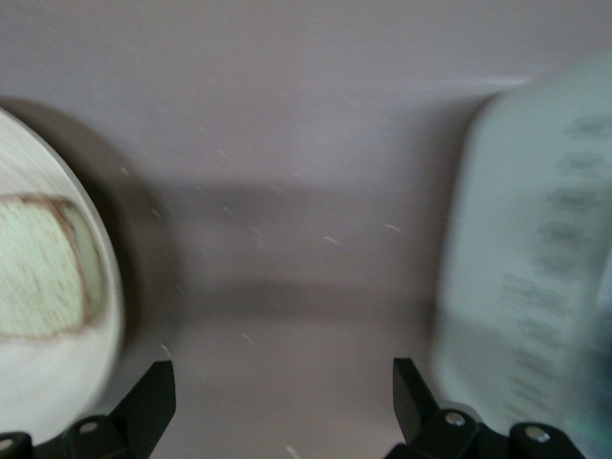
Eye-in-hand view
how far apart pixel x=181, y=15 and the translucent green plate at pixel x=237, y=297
I don't see any translucent green plate in this image.
